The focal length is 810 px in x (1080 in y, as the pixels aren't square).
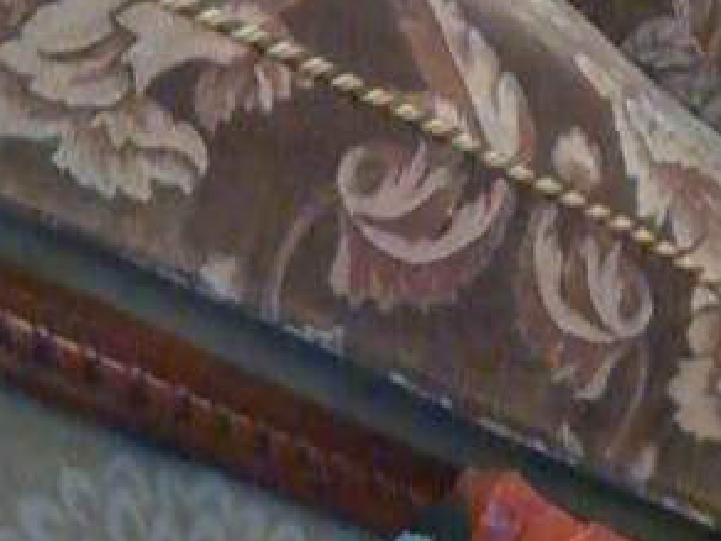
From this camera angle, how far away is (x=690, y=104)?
121.2cm

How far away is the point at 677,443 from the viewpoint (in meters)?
0.704

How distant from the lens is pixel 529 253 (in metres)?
0.628

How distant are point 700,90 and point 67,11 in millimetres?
1002

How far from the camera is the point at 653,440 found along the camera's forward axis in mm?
699

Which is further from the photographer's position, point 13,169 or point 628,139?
point 628,139

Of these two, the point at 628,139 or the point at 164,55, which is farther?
the point at 628,139

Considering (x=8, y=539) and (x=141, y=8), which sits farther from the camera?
(x=8, y=539)

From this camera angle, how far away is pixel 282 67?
55.8cm

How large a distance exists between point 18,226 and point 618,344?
19.70 inches

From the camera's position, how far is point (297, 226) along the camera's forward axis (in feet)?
1.943

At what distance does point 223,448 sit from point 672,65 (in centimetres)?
82.4

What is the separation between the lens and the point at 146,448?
84.2 centimetres

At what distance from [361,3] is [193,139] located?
0.140m

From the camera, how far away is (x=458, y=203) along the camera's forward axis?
0.607 metres

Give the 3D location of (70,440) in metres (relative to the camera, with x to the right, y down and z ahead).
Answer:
(-0.279, 0.124, 0.804)

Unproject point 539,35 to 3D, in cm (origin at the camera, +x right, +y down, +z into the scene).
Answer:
(16.5, -16.1, 72.1)

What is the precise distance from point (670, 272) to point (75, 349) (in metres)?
0.514

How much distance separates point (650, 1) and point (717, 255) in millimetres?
589

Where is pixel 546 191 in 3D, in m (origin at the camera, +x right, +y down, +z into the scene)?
(0.147, -0.047, 0.618)

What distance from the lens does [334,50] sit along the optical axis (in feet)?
1.863
